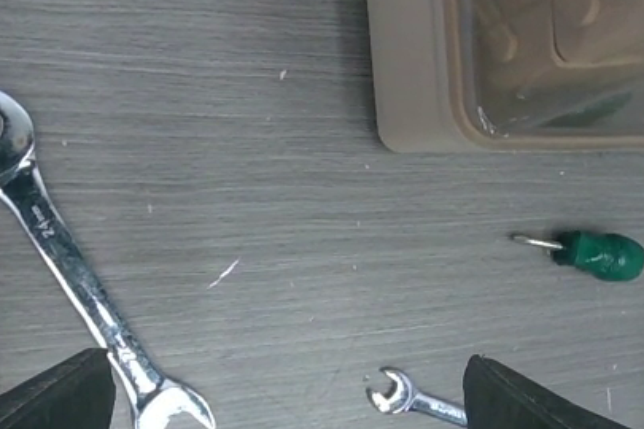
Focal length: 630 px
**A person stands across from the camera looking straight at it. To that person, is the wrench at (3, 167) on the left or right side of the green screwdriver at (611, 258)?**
Right.

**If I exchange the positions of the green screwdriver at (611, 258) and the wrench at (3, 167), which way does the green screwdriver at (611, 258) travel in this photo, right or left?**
Left.

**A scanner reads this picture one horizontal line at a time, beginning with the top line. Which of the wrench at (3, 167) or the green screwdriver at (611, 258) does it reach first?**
The wrench.

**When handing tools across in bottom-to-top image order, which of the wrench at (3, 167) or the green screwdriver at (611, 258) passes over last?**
The wrench.

